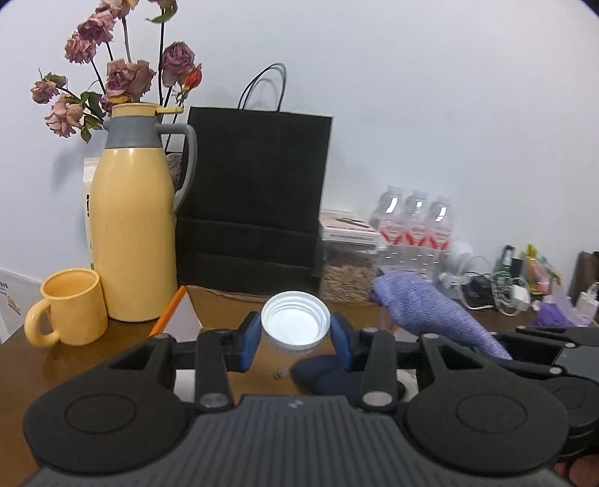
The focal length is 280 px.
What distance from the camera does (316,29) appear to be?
1.489 ft

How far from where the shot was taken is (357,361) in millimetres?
102

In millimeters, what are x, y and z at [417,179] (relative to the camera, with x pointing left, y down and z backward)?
(-266, -157, -570)

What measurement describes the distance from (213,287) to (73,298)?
0.271 meters

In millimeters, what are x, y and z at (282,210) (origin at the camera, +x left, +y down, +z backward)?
(26, -66, -467)

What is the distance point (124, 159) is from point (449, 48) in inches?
27.83

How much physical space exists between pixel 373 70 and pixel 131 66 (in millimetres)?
463

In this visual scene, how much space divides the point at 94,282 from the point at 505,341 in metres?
0.469

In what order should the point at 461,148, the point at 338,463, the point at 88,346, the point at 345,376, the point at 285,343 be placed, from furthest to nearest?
the point at 461,148
the point at 88,346
the point at 345,376
the point at 285,343
the point at 338,463

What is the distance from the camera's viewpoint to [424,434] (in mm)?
44

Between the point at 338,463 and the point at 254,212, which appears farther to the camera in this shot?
the point at 254,212

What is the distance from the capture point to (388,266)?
1.834 ft

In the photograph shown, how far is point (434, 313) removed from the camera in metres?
0.162

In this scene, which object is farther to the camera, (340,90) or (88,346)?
(340,90)

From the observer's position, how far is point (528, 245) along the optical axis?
0.626 m

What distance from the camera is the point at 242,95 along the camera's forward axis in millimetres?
499

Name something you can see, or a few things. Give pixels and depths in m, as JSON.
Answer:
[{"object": "yellow mug", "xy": [71, 307], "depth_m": 0.260}, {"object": "black paper bag", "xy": [258, 195], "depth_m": 0.461}, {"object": "yellow thermos", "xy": [131, 232], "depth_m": 0.322}, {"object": "white plastic lid", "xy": [296, 323], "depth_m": 0.137}, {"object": "open cardboard box", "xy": [232, 311], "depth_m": 0.364}, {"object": "pouch", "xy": [423, 307], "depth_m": 0.170}]

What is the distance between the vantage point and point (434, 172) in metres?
0.566
